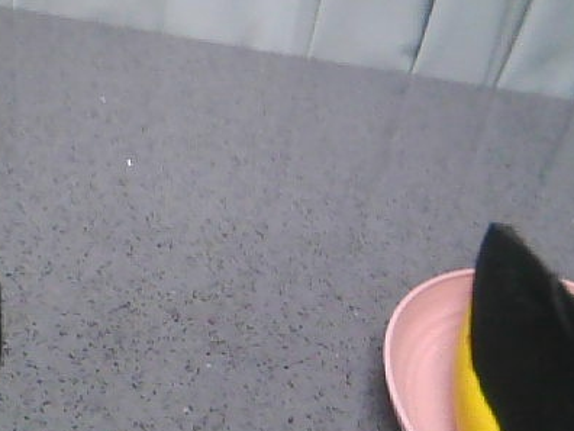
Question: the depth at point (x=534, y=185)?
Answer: 23.8 inches.

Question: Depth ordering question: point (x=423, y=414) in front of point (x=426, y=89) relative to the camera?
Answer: yes

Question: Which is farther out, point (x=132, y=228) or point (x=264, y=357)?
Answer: Point (x=132, y=228), I'd say.

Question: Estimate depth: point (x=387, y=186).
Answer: 22.0 inches.

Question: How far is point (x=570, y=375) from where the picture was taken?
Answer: It's 3.4 inches away.

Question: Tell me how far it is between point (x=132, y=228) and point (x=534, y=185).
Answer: approx 13.5 inches

